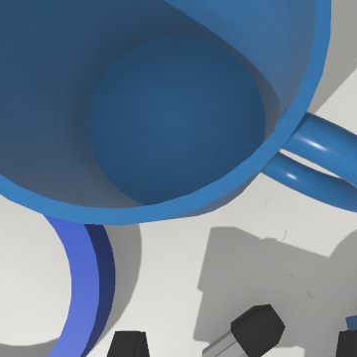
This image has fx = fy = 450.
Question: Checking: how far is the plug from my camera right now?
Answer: approx. 0.170 meters

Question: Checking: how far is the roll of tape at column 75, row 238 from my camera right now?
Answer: approx. 0.163 meters

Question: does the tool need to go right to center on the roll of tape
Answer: no

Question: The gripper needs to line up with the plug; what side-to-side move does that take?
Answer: 0.003 meters to the right

